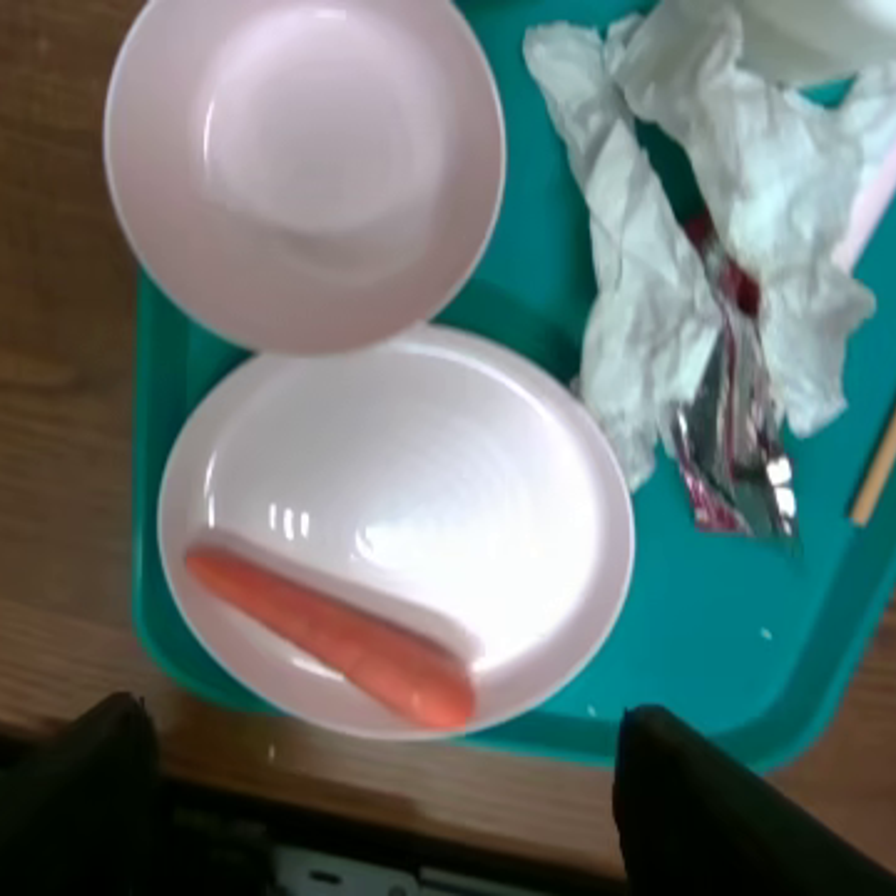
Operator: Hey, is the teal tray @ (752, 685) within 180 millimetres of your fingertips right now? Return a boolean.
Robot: False
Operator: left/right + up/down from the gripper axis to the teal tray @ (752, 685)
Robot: 162 millimetres right / 178 millimetres down
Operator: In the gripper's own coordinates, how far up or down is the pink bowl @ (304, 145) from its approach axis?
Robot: 45 millimetres up
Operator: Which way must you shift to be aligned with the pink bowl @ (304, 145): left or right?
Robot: left
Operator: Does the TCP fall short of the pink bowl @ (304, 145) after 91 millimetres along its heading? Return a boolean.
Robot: True
